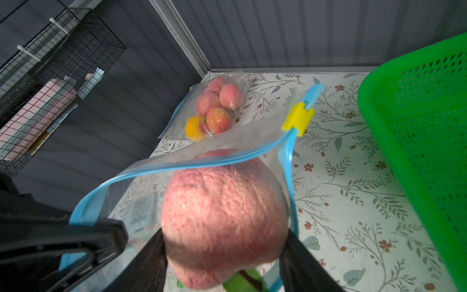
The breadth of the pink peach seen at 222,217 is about 64 mm.
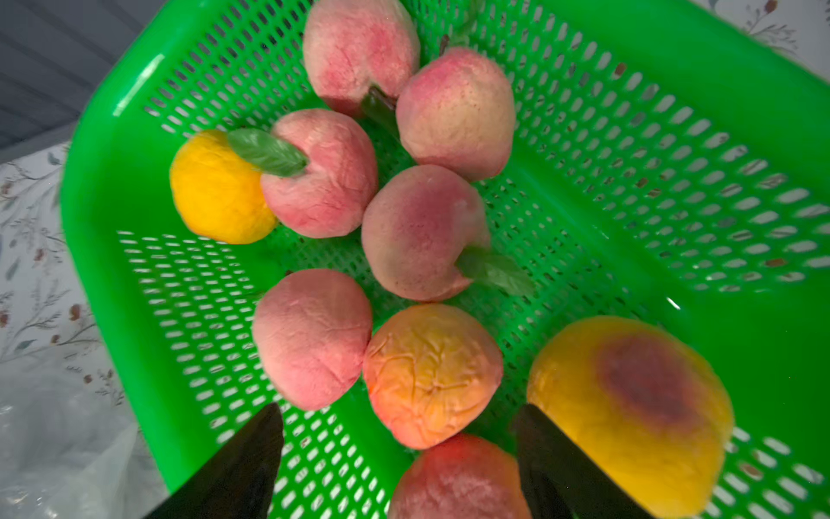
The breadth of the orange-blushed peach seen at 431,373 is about 61 mm.
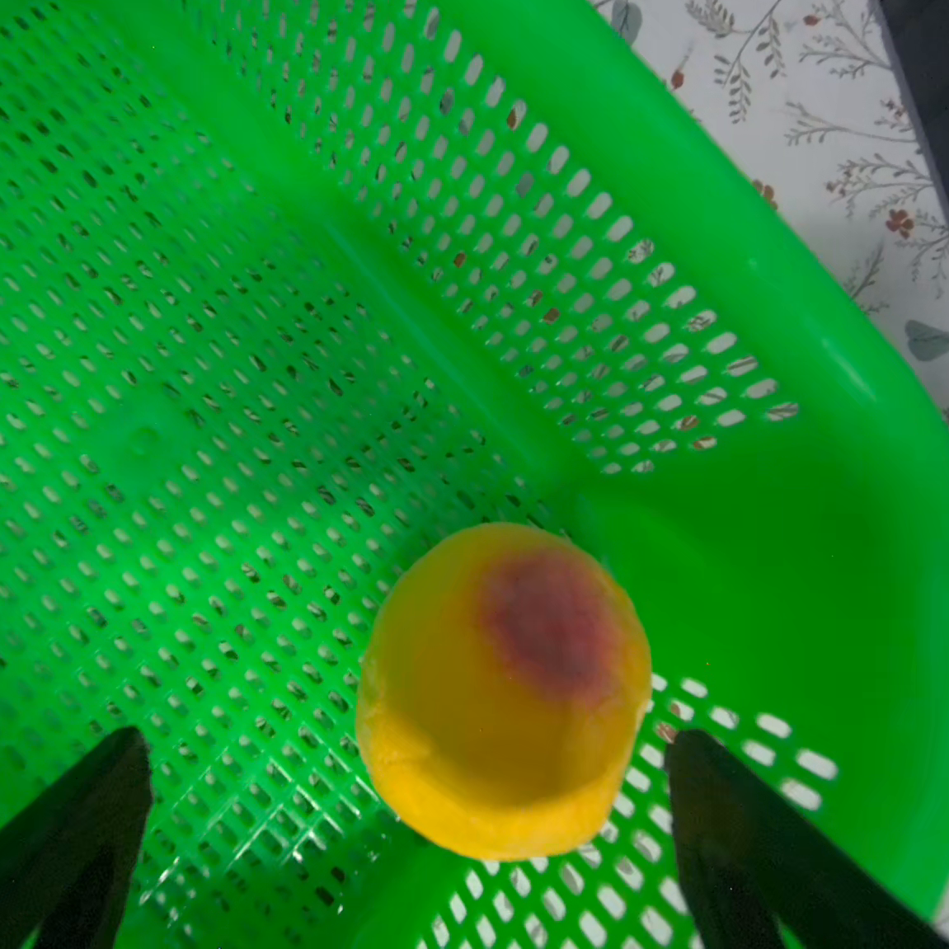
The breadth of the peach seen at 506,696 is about 62 mm.
